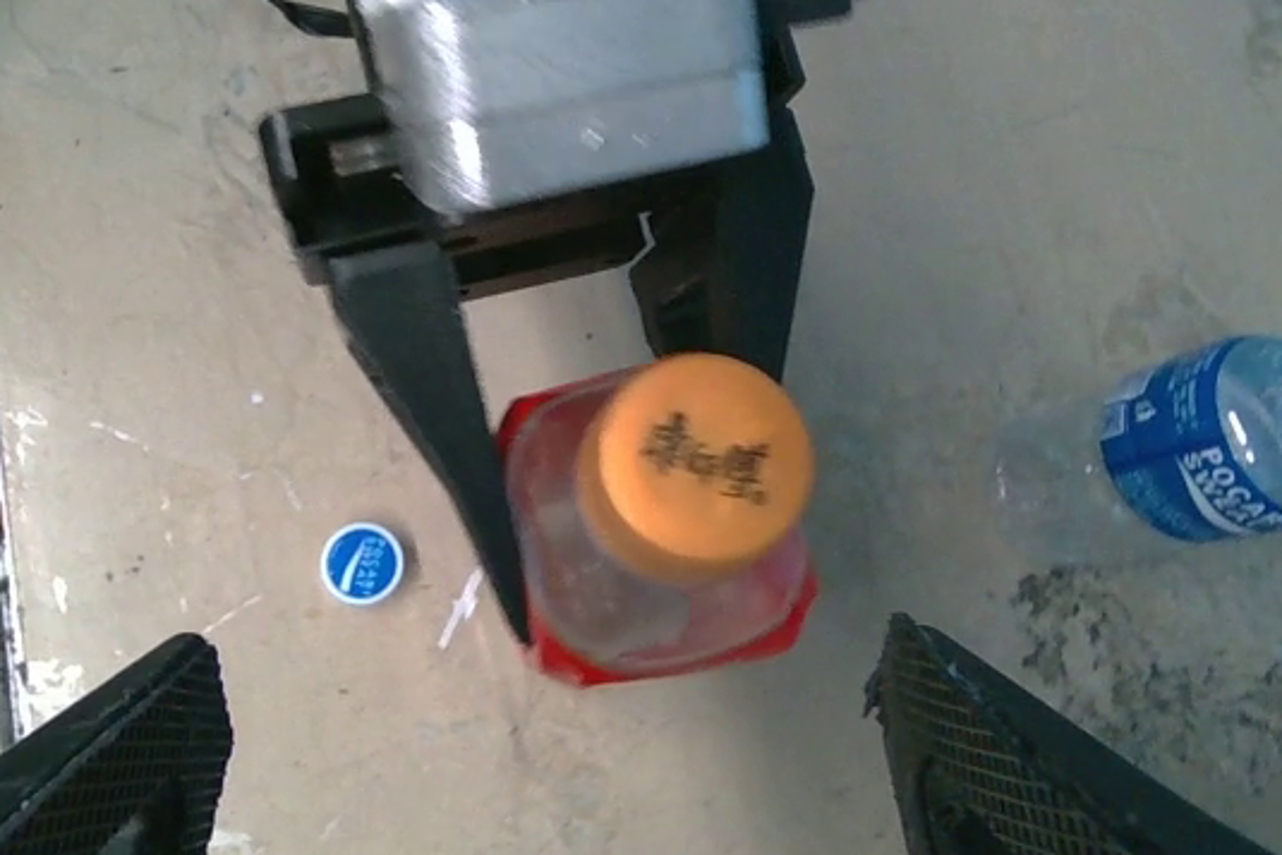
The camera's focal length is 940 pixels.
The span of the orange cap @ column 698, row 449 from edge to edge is 3.2 centimetres.
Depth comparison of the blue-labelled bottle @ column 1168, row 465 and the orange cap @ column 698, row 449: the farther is the blue-labelled bottle.
